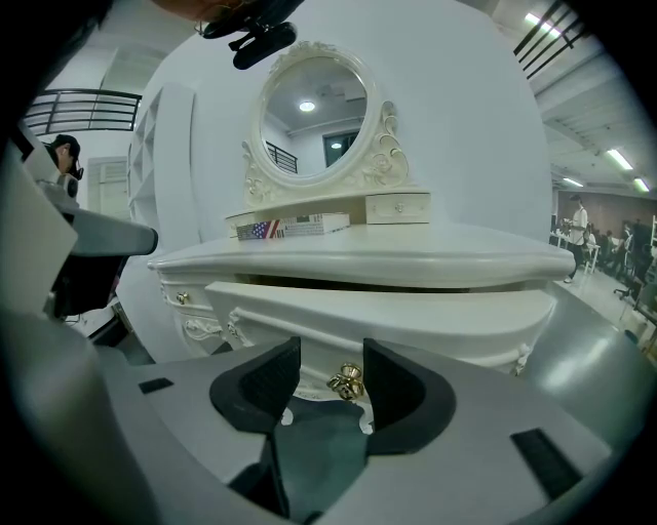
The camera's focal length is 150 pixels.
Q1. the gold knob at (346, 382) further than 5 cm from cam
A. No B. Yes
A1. B. Yes

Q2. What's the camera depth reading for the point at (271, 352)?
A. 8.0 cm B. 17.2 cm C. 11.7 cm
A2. A. 8.0 cm

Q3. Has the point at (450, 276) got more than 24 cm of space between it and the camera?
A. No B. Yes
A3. A. No

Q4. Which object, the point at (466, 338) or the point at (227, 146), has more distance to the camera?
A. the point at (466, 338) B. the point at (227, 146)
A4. B. the point at (227, 146)

